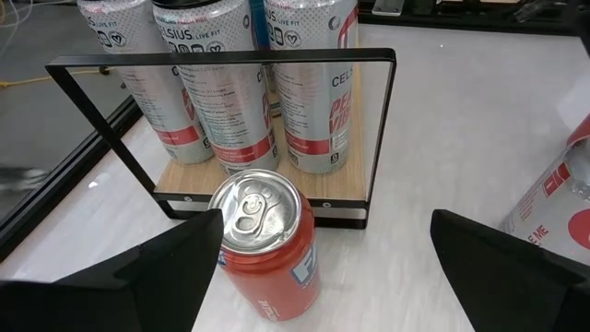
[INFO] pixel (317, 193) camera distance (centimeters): 26.1
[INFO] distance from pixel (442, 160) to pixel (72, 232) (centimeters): 40.5
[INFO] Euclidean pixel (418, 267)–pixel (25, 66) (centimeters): 295.9
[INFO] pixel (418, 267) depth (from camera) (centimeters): 25.8
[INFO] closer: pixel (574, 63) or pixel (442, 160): pixel (442, 160)
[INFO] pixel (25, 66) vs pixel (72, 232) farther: pixel (25, 66)
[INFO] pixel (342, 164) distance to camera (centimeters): 27.1
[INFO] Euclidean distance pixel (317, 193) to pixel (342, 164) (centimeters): 3.6
